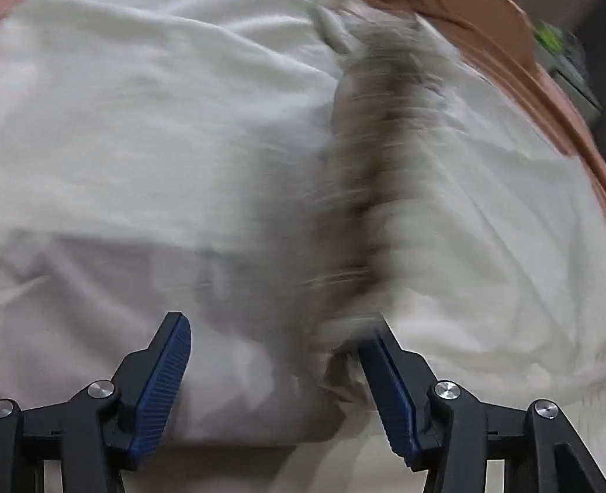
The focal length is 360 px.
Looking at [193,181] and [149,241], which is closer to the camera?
[149,241]

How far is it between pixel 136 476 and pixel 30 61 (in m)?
0.232

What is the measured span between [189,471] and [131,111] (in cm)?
17.2

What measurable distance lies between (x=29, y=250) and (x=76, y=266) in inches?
0.88

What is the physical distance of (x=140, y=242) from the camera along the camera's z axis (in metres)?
0.137

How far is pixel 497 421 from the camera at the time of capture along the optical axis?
7.3 cm

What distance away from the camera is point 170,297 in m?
0.132

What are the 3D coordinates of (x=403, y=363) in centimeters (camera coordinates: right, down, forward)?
(2.8, 3.2, 9.2)

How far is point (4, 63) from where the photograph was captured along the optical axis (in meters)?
0.143

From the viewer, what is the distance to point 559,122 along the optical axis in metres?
0.424

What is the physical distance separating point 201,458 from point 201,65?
0.212 metres

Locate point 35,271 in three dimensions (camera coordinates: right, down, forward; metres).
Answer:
(-0.102, 0.011, 0.110)

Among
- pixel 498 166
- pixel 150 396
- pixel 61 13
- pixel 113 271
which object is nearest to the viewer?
pixel 150 396

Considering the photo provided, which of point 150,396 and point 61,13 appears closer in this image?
point 150,396

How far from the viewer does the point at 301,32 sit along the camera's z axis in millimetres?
261

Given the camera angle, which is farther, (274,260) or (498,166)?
(498,166)

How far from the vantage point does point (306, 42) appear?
0.258m

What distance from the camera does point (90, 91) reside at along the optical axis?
16.1 centimetres

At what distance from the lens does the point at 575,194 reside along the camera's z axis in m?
0.311

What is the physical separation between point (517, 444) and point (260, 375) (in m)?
0.093

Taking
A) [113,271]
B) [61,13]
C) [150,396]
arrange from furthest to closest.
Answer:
[61,13] > [113,271] > [150,396]

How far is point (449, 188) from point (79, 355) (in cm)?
21.9

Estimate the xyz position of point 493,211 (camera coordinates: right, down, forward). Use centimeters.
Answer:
(13.5, -2.3, 22.7)
